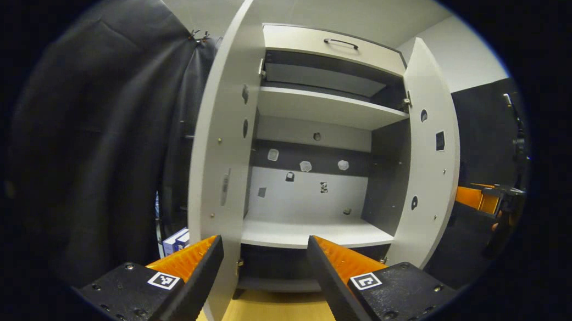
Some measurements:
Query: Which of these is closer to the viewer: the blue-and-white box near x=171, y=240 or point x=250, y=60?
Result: point x=250, y=60
